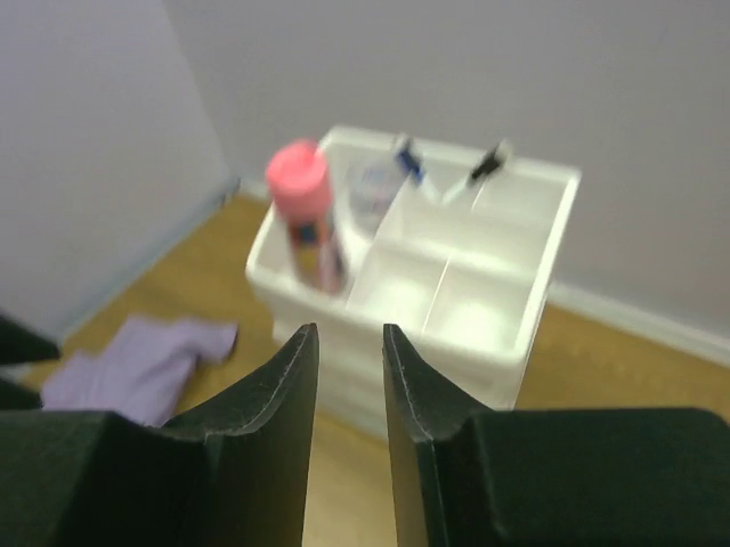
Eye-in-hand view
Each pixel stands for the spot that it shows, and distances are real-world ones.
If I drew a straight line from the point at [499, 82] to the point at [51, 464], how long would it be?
525 millimeters
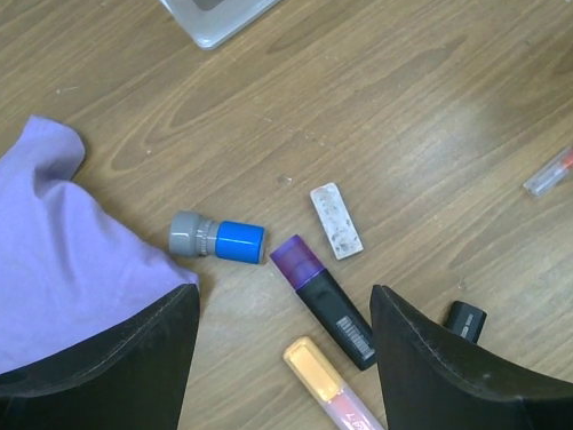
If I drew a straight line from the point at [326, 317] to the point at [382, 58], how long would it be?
201 millimeters
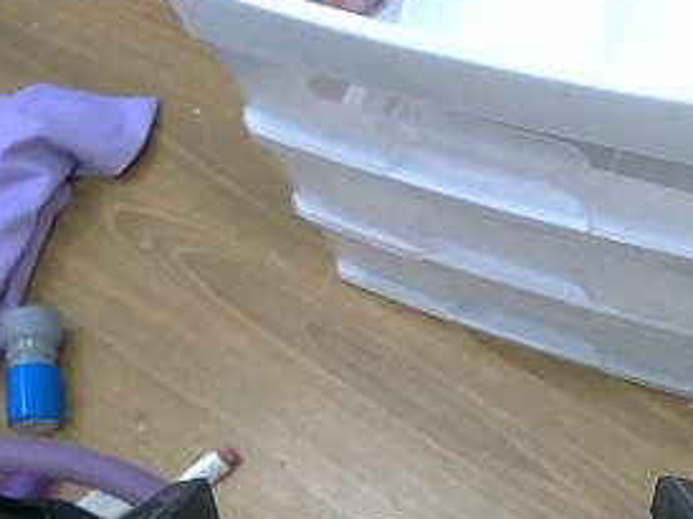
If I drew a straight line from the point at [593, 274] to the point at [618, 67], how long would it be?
115 millimeters
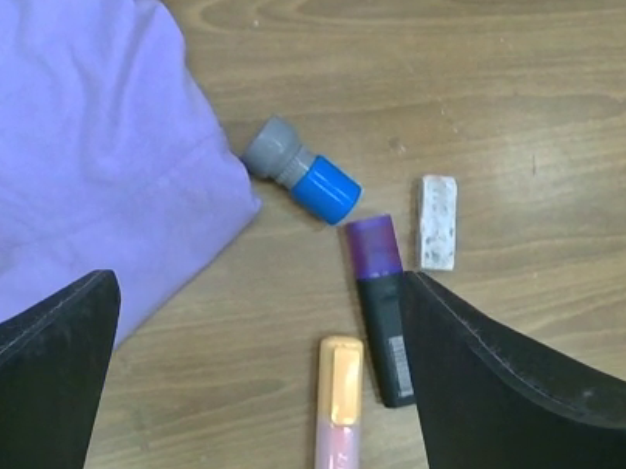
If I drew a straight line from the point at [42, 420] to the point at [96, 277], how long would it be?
40 millimeters
